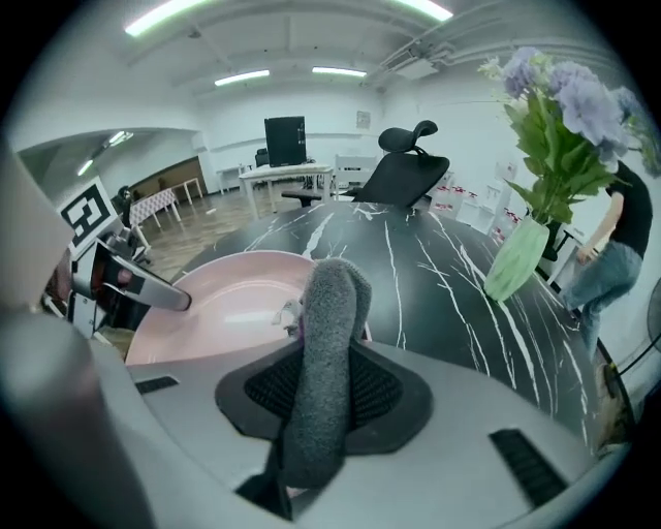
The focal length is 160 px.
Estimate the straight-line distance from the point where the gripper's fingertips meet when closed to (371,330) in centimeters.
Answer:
7.1

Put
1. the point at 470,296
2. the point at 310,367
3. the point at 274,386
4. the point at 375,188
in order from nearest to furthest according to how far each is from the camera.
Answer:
the point at 274,386 < the point at 310,367 < the point at 470,296 < the point at 375,188

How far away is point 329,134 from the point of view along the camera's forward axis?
13.179 feet

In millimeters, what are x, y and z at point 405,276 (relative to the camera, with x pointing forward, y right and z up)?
(218, 111, -22)

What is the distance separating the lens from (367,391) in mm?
74

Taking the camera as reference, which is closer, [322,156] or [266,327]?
[266,327]

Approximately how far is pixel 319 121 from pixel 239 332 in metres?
5.567

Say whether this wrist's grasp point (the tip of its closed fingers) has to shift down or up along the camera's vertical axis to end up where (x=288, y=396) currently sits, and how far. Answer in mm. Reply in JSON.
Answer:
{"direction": "down", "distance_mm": 31}

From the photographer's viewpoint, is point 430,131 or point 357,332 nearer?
point 357,332

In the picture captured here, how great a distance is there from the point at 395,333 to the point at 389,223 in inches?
11.02

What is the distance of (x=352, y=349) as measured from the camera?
0.090m

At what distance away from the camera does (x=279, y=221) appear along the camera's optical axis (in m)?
0.372

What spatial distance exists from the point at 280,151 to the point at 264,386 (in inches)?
70.81

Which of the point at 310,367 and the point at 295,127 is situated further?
the point at 295,127

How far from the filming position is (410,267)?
234mm

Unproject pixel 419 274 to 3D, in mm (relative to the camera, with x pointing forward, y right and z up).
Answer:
(221, 138, -20)

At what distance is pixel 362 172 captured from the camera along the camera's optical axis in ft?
4.200

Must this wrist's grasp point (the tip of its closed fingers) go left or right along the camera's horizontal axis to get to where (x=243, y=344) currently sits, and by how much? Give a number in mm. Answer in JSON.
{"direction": "left", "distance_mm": 85}

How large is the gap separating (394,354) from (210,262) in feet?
0.771

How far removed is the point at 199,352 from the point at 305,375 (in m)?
0.135

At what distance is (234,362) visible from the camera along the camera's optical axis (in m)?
0.060

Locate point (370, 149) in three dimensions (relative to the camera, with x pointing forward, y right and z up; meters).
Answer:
(4.429, 1.309, 3.736)

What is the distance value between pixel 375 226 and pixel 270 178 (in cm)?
125.8

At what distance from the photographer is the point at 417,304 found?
0.584 feet

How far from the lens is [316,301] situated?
0.100 m

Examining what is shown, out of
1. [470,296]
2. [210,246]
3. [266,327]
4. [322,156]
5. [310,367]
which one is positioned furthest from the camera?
[322,156]

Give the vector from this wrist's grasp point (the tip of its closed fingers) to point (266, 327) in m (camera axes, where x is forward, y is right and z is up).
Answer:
(0.050, -0.063, -0.019)
